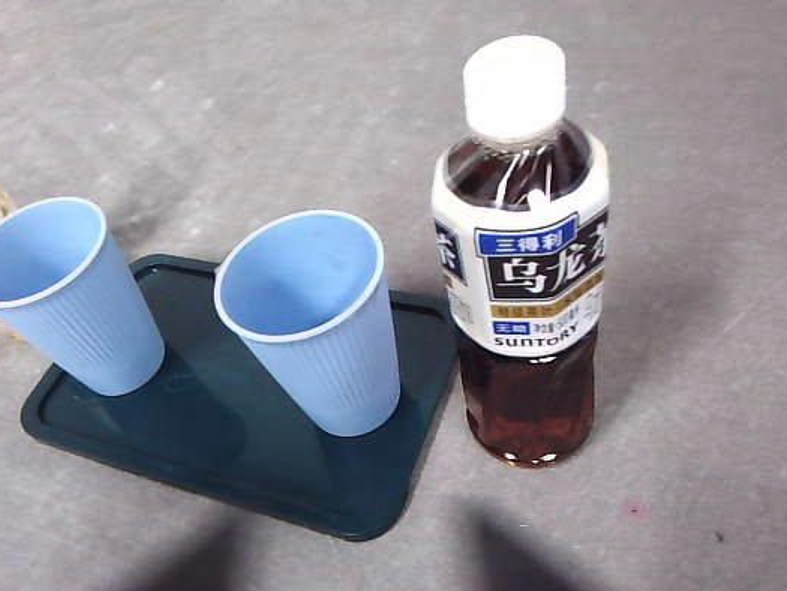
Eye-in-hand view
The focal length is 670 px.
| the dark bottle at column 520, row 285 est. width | 0.06 meters |
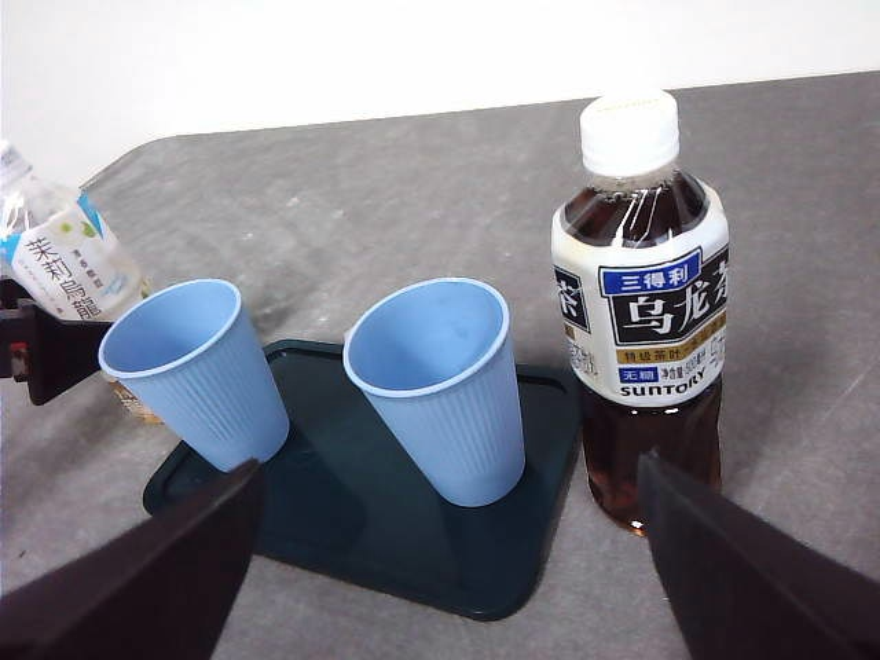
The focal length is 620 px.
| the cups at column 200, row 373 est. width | 0.07 meters |
